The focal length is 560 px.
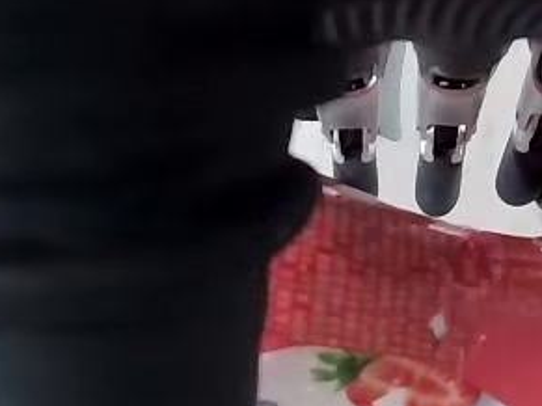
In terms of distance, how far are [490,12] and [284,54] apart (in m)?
0.031

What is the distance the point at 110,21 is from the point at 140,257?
0.020 m

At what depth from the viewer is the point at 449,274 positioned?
0.283 feet

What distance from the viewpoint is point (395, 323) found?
79 millimetres

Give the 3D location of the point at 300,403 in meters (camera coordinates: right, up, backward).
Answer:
(0.004, -0.028, -0.076)

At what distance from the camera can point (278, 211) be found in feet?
0.197

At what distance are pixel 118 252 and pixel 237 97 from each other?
0.018 metres

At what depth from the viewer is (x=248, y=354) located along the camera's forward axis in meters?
0.064

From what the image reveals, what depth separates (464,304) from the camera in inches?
3.28

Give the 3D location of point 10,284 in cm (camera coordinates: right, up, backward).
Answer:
(-2.3, -0.7, -5.3)

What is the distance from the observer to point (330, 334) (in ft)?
0.251

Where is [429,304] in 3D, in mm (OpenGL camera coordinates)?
(24, -15, -82)

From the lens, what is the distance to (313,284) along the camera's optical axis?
0.078 metres

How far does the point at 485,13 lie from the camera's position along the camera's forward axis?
7.1 cm

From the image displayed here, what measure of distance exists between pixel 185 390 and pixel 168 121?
1.09 inches

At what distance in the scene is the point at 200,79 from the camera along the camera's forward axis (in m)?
0.051

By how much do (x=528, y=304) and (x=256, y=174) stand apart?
0.054m
